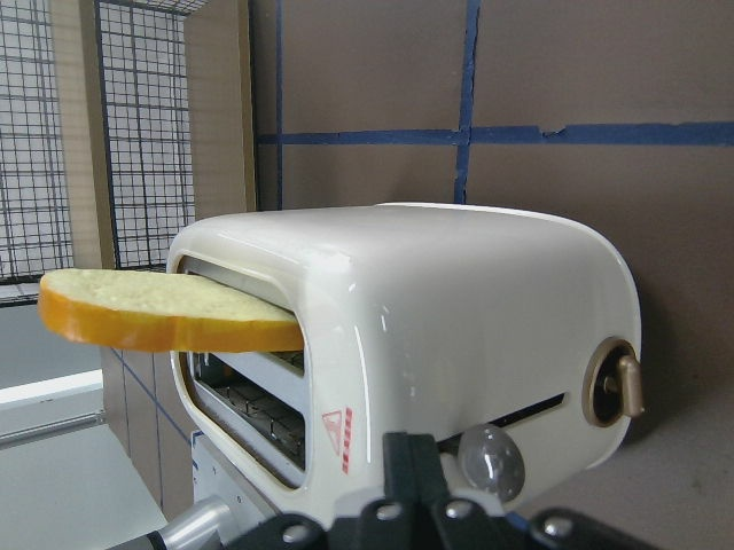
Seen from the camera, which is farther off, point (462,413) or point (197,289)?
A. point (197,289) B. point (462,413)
A.
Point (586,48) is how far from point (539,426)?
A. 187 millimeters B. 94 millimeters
A.
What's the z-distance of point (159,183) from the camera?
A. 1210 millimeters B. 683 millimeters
B.
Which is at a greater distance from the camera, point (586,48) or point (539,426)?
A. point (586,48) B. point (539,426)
A.
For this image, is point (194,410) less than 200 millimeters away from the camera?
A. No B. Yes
A.
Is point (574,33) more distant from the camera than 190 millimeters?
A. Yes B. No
A.
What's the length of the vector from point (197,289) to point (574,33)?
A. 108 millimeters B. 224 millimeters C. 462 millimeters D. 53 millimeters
B.
